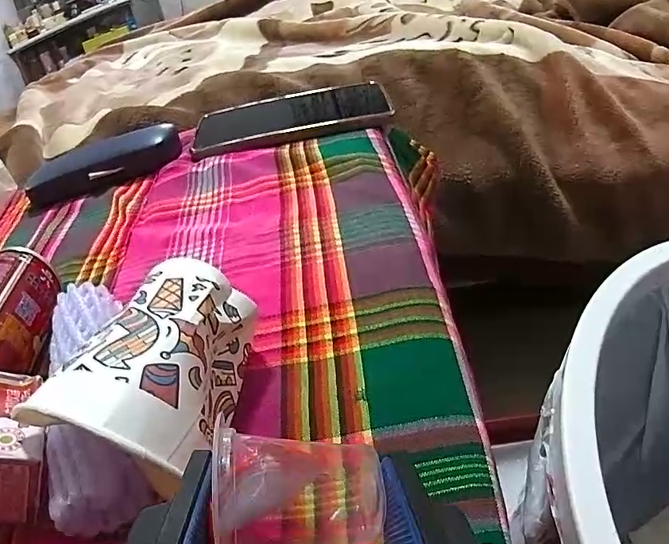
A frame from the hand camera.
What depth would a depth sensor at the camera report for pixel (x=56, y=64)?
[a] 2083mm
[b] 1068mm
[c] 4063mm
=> [a] 2083mm
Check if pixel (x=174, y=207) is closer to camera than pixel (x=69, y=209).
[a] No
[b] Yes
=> [b] Yes
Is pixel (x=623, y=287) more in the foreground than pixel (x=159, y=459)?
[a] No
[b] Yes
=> [a] No
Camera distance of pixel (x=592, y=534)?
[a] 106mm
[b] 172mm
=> [a] 106mm
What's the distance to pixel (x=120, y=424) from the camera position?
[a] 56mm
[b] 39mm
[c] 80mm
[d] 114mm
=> [d] 114mm
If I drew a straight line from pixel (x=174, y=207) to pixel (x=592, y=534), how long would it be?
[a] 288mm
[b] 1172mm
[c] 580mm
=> [a] 288mm
